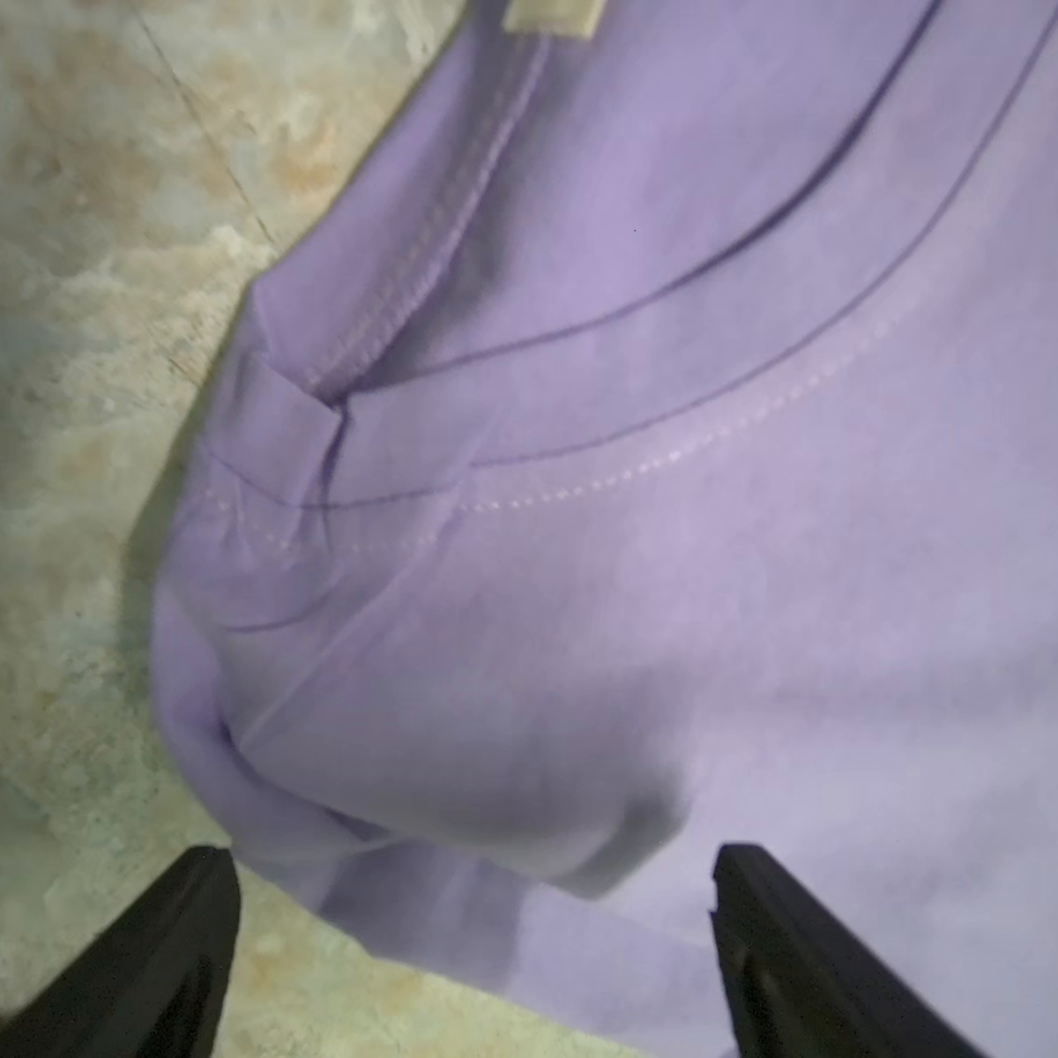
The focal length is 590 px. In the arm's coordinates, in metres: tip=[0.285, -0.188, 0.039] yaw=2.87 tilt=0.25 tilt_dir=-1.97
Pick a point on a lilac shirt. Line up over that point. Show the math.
Lilac shirt: pixel (762, 460)
Where the gripper would land: (472, 773)
Offset right in the picture ≈ 0.050 m
Offset up in the picture ≈ 0.059 m
Picture right, in the arm's axes = (cos(yaw), sin(yaw)) = (cos(2.87), sin(2.87)) = (-0.963, 0.268)
Picture up, in the arm's axes = (-sin(yaw), cos(yaw)) = (-0.268, -0.963)
Move = offset right * picture right + offset up * picture up = 0.050 * (-0.963, 0.268) + 0.059 * (-0.268, -0.963) = (-0.064, -0.043) m
Target = tip + move = (0.285, -0.188) + (-0.064, -0.043) = (0.221, -0.231) m
Distance to move = sqrt((-0.064)^2 + (-0.043)^2) = 0.077 m
Already lined up (within 0.02 m)? 0.077 >= 0.02, so no
